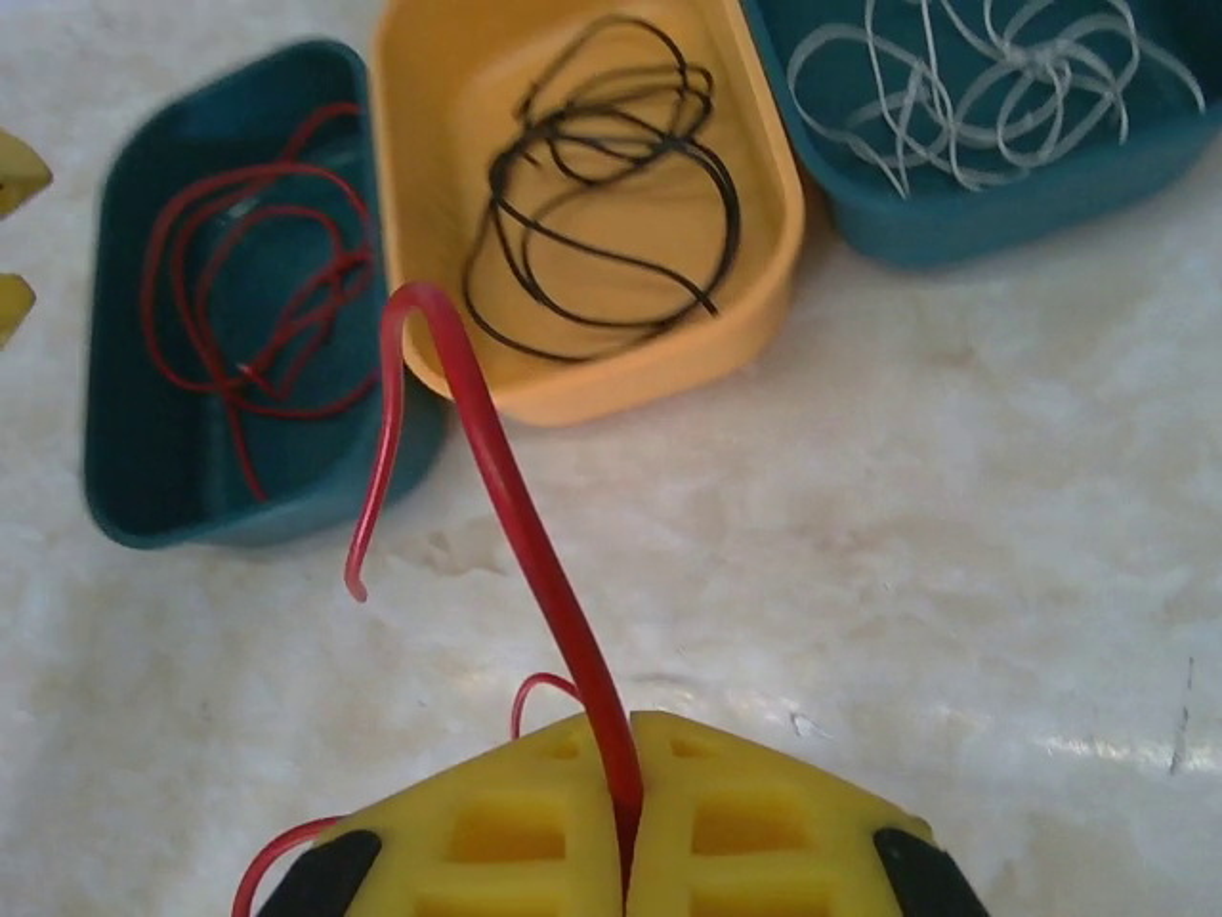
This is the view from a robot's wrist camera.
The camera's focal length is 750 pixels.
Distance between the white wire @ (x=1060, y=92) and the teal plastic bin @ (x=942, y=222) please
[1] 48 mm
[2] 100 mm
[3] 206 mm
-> [2]
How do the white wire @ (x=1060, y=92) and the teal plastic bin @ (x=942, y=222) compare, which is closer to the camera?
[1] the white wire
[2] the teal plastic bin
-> [2]
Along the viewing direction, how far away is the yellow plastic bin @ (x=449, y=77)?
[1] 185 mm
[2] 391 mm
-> [2]
